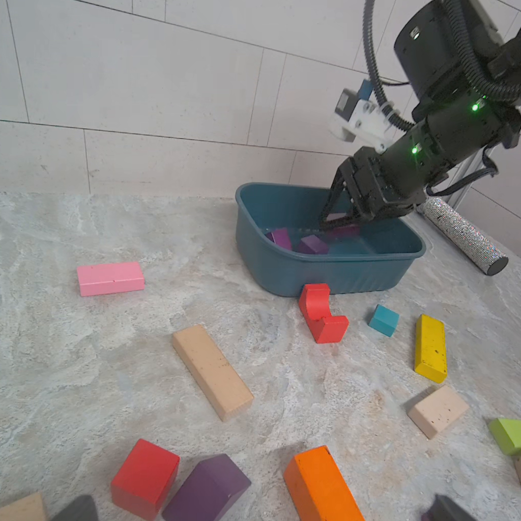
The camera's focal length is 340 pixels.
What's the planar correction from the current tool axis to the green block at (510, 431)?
Right 227 millimeters and down 155 millimeters.
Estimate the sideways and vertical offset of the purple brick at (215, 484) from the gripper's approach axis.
Left 33 millimeters and down 101 millimeters.
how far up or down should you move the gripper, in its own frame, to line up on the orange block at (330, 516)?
Down 123 millimeters.
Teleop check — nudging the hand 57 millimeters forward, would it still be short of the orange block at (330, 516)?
Yes.
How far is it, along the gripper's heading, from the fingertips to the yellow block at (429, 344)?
259 millimeters.
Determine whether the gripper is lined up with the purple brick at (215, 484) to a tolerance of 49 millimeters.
No.
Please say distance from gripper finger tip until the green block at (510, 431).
325 millimeters.
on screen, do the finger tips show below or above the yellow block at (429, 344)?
Below.
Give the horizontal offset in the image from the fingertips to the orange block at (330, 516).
Right 40 millimeters.
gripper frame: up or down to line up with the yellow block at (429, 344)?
Down.
